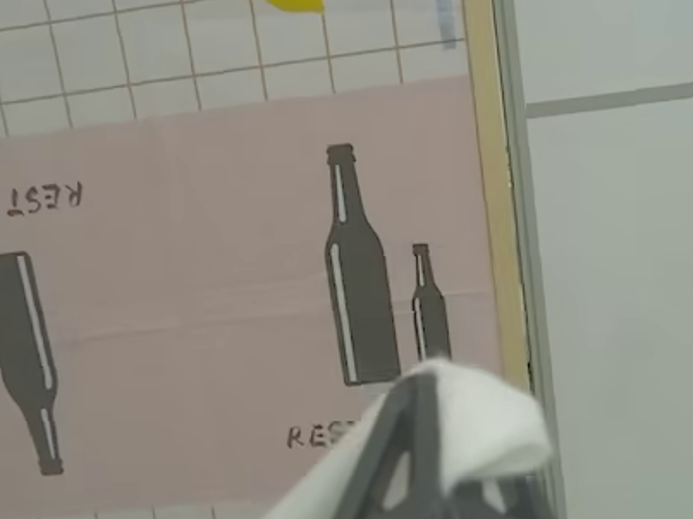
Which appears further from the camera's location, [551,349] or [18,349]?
[551,349]

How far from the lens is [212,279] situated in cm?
67.1

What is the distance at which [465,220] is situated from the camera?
64.8 centimetres

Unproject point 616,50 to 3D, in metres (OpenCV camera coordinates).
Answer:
(0.231, -0.177, 0.716)

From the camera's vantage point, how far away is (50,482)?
699 mm

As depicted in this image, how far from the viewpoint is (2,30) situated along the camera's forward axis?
2.195ft

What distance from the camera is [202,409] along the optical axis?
0.679m

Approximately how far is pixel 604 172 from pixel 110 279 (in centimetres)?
43.0

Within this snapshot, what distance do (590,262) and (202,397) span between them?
0.366 metres

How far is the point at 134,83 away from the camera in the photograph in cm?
66.4

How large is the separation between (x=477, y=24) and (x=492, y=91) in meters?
0.051

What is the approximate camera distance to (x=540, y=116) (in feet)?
2.445

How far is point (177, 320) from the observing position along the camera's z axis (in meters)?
0.677

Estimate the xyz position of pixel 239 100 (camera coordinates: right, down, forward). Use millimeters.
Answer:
(-77, -119, 657)

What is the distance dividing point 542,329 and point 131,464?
377 mm

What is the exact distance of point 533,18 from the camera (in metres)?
0.713

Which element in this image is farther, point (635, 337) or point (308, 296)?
point (635, 337)

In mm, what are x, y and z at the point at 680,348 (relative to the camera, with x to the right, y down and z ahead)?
(317, 83, 773)

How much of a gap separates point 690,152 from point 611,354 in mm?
198

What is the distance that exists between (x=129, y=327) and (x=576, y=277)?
0.394 m

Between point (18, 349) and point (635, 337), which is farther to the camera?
point (635, 337)
